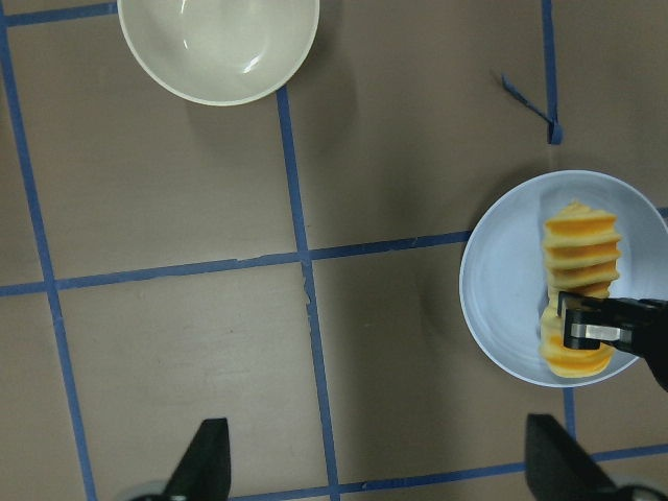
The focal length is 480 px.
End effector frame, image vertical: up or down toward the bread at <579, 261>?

Up.

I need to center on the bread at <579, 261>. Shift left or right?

Right.

